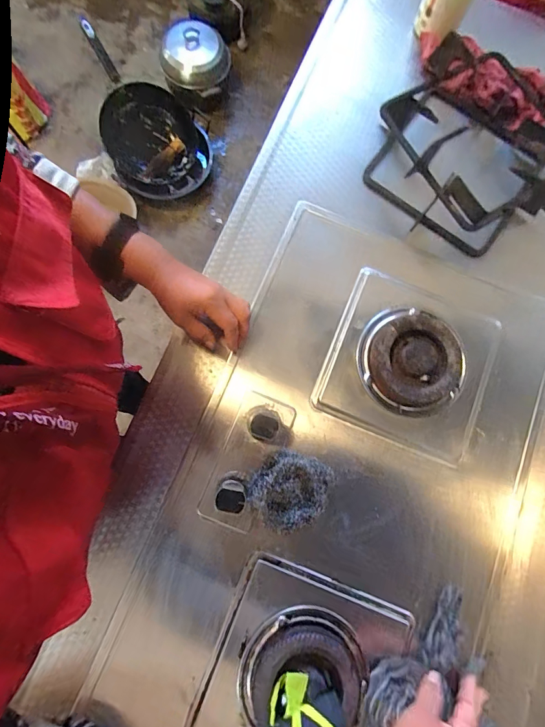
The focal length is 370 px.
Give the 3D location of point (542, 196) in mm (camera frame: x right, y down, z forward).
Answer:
(342, -211, 467)

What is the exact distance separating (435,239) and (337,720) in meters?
0.574

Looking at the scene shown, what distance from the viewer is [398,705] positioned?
15.53 inches

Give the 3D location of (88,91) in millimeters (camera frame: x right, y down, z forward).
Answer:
(-786, -1158, 1573)

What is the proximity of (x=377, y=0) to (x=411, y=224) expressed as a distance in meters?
0.474

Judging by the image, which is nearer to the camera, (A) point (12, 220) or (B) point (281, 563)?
(A) point (12, 220)

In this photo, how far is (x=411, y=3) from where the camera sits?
2.023 feet

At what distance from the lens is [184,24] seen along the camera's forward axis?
4.580ft

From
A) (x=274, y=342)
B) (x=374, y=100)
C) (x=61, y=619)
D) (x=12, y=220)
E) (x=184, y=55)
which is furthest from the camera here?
(x=184, y=55)

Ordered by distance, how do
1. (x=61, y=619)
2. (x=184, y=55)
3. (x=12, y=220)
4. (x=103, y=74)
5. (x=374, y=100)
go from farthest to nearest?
(x=103, y=74) → (x=184, y=55) → (x=374, y=100) → (x=12, y=220) → (x=61, y=619)

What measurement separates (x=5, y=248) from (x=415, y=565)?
1.712 ft

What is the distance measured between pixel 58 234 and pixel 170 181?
4.175 feet

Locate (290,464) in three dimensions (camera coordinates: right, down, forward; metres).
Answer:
(0.022, 0.118, 0.433)

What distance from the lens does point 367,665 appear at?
16.82 inches

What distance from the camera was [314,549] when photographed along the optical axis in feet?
1.478

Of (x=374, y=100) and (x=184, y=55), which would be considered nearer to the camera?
(x=374, y=100)

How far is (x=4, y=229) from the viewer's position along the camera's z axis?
0.802 ft

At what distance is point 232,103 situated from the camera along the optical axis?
1.538 m

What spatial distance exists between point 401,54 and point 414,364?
20.66 inches

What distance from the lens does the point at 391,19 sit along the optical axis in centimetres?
64.1

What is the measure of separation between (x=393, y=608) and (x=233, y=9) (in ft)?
6.616

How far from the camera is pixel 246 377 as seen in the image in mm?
507

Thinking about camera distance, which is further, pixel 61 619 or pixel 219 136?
pixel 219 136
